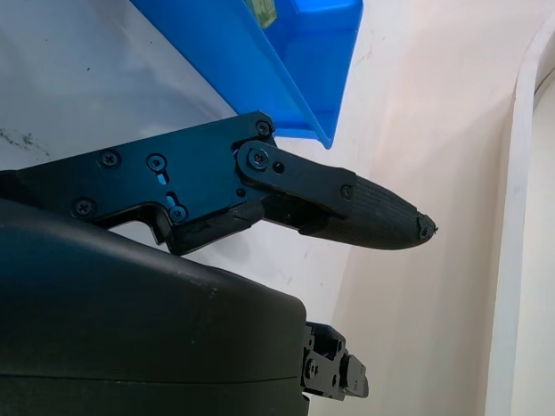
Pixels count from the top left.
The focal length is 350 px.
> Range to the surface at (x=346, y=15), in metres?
0.332 metres.
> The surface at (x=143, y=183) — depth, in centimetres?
7.7 centimetres.
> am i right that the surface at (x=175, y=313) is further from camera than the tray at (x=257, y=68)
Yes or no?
No.
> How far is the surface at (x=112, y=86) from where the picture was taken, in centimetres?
20.5 centimetres.
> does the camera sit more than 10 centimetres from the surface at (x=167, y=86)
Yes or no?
Yes.
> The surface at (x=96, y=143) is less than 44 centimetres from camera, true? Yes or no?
Yes.
